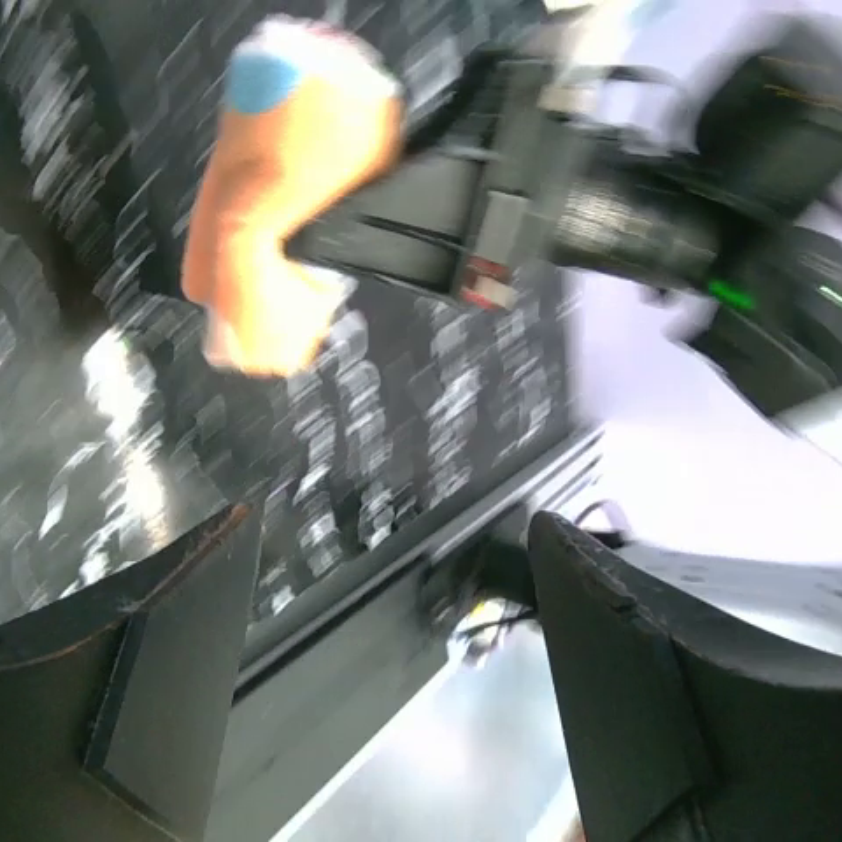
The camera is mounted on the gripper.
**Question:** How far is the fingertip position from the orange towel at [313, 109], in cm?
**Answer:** about 16.7 cm

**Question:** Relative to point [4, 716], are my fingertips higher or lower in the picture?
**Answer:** higher

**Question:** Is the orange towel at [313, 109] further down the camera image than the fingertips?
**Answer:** no

